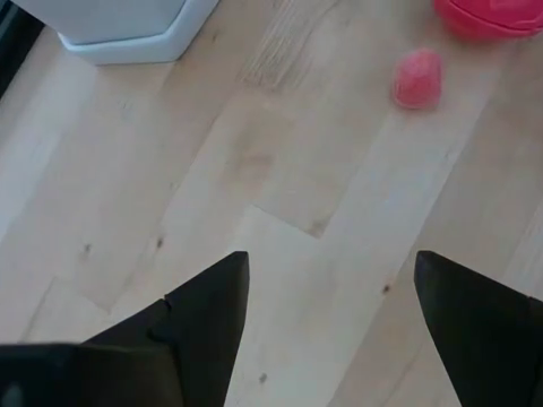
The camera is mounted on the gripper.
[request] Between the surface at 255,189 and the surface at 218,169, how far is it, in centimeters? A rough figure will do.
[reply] 3 centimeters or so.
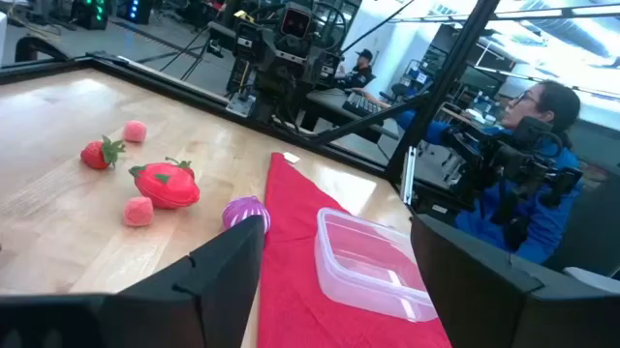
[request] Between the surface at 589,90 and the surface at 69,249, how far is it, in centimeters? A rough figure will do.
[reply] 490 centimeters or so.
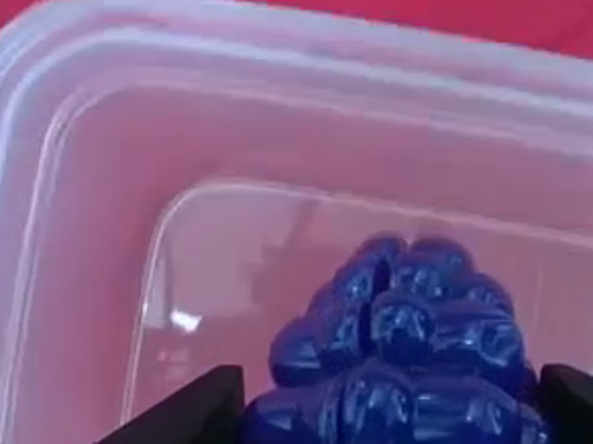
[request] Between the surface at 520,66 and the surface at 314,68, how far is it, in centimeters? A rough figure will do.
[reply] 3 centimeters or so.
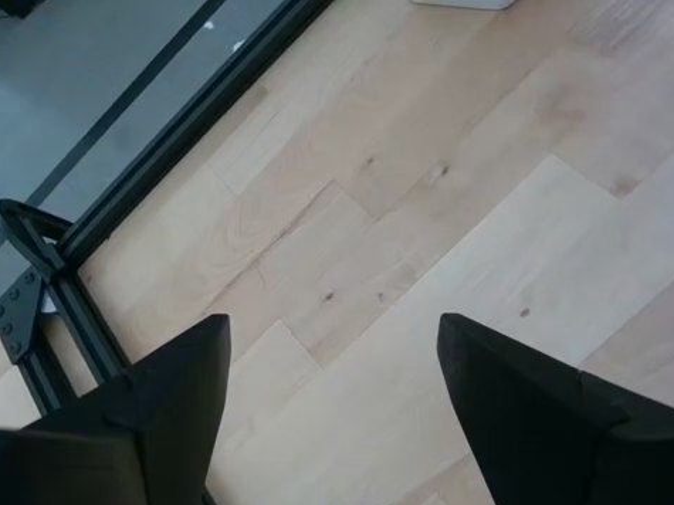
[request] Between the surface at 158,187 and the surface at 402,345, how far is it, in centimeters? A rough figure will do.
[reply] 24 centimeters or so.
